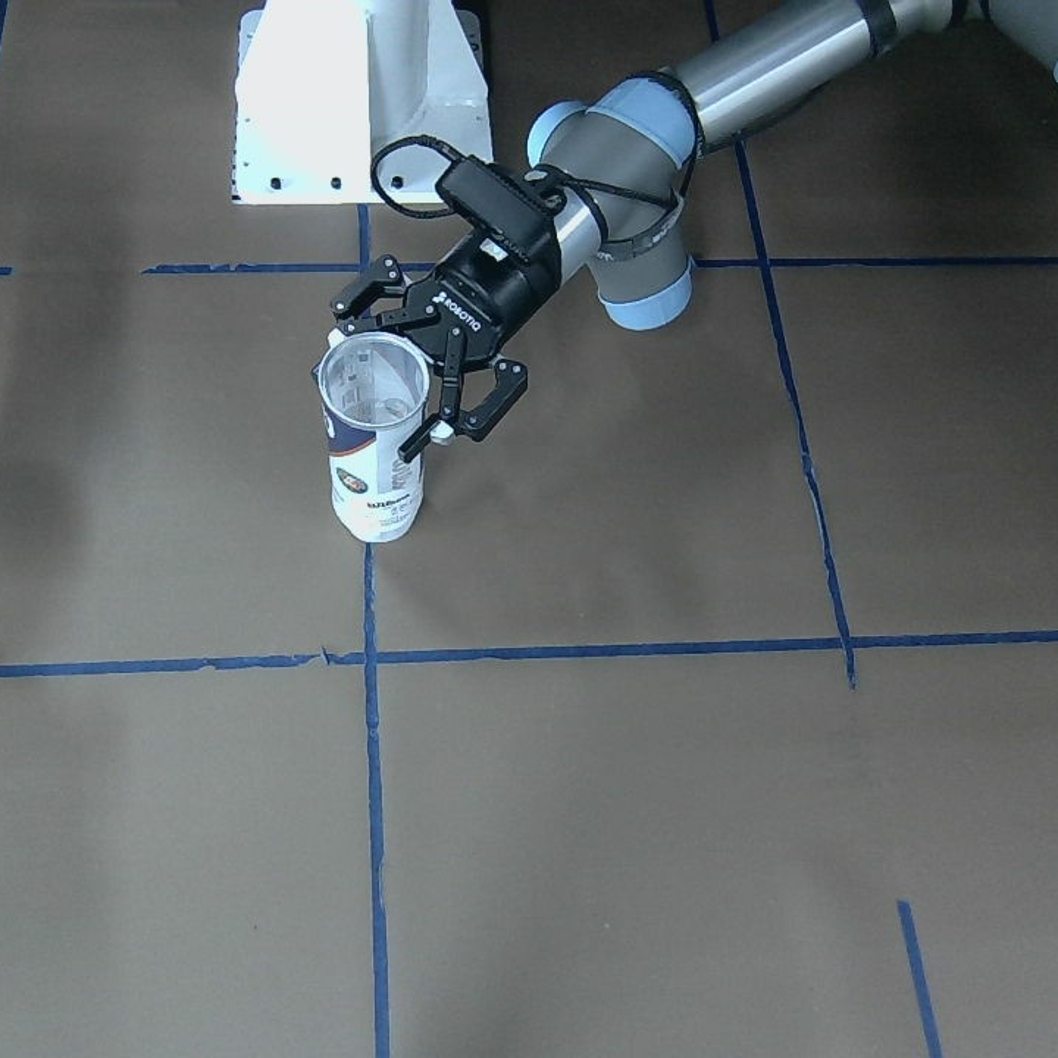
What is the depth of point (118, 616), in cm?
84.2
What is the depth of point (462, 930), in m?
0.752
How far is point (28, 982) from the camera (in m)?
0.726
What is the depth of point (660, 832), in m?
0.788
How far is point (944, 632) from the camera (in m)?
0.868
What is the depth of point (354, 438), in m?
0.708
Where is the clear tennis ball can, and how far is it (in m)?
(373, 387), 0.772 m
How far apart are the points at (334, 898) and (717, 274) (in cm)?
69.1
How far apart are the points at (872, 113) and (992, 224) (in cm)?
18.2
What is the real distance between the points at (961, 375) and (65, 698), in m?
0.867
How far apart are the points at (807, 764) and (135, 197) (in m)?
0.821
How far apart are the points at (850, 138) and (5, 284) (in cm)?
88.4
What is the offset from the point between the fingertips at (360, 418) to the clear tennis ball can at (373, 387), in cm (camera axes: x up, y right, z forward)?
3.0, 0.6, 5.4
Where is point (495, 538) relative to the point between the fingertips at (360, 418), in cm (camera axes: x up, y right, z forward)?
-8.6, 10.5, 16.2
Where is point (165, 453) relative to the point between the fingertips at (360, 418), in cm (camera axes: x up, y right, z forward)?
-1.0, -18.9, 18.6
